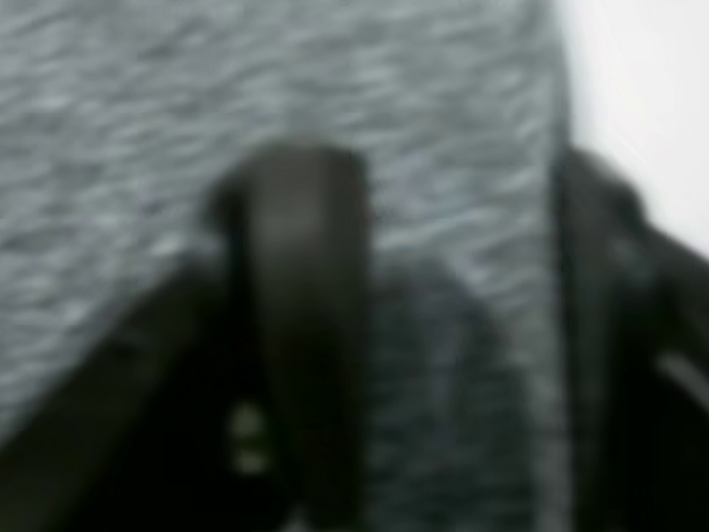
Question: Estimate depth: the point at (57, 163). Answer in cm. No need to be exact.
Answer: 14

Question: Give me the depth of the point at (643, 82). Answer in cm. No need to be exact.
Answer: 12

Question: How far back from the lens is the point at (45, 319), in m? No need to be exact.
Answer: 0.13

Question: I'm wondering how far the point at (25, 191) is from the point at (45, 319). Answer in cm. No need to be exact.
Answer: 2

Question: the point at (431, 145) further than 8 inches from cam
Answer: No

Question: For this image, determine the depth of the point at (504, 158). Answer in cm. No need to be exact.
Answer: 12

